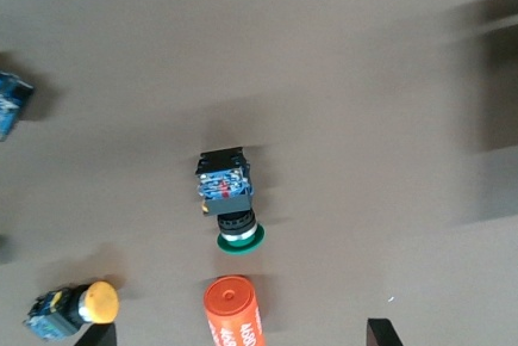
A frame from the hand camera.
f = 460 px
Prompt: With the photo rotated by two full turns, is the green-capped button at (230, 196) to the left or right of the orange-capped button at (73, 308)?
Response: Right

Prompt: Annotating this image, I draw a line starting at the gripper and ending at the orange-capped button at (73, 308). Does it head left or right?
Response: Left

